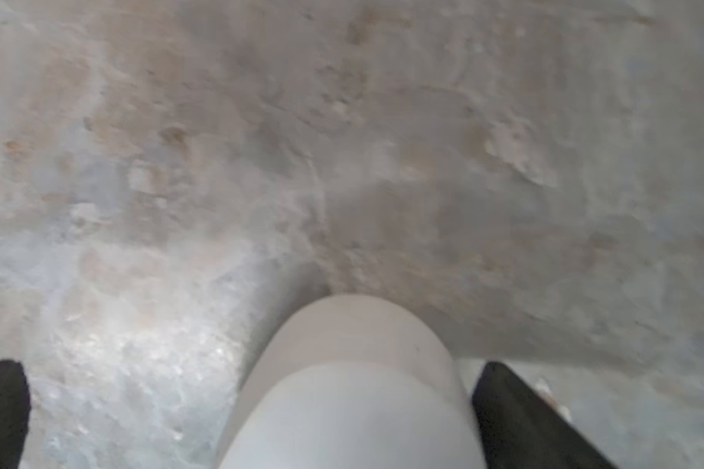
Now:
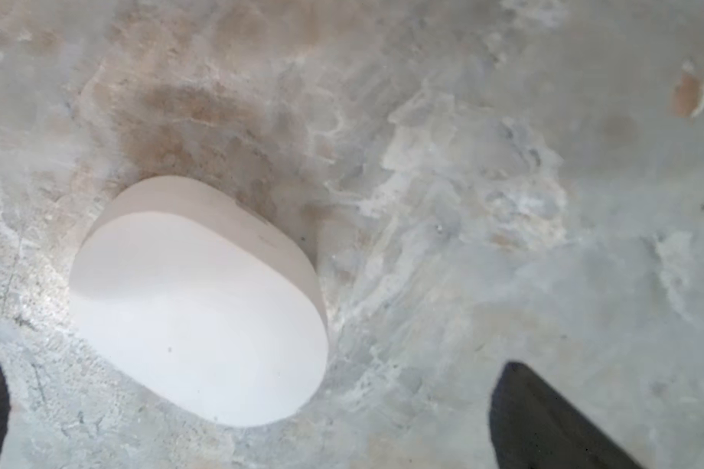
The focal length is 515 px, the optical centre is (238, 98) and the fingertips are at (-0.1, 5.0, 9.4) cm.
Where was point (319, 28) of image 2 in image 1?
[154, 311]
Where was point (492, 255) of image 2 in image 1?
out of view
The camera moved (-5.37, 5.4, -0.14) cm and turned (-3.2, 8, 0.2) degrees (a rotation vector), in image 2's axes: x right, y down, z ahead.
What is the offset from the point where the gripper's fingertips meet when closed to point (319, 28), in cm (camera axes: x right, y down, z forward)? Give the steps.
In image 1: (154, 311)
Lens distortion: small, but non-square pixels can throw off triangulation
Depth by eye ≈ 11.8 cm
Right of the camera = (x - centre x) * depth / focal length = (319 - 238) * 11.8 / 515 = 1.9 cm
Down from the camera = (y - centre y) * depth / focal length = (28 - 98) * 11.8 / 515 = -1.6 cm
Offset = (right, down, depth) - fingertips = (1.9, -1.6, 11.8) - (-0.1, 5.0, 9.4) = (2.0, -6.6, 2.4) cm
If I closed now, would that point be between the fingertips? no
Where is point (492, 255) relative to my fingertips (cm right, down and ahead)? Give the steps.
In image 1: out of view, so can't triangulate
Depth by eye ≈ 12.8 cm
Right of the camera ≈ 6.3 cm
Down from the camera ≈ 3.6 cm
Offset = (right, down, depth) - fingertips = (6.3, 3.6, 12.8) - (-0.1, 5.0, 9.4) = (6.4, -1.4, 3.4) cm
If I closed now, would that point be between the fingertips? no
